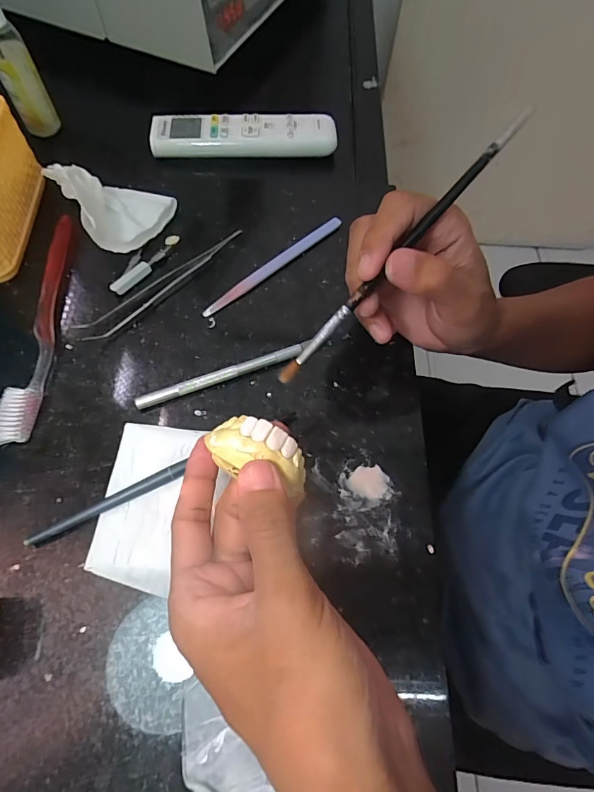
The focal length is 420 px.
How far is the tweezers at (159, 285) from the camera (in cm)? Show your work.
Edges: (68, 335), (241, 232)
True size parallel to the image plane ≈ 15.1 cm
Size in pixels = √((241 - 68)² + (335 - 232)²) = 201 px
Depth = focal length × true size / size in pixels = 420 × 15.1 / 201 = 31.6 cm
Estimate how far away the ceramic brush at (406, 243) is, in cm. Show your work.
Edges: (527, 110), (281, 383)
True size parallel to the image plane ≈ 19.0 cm
Size in pixels = √((527 - 281)² + (383 - 110)²) = 367 px
Depth = focal length × true size / size in pixels = 420 × 19.0 / 367 = 21.7 cm
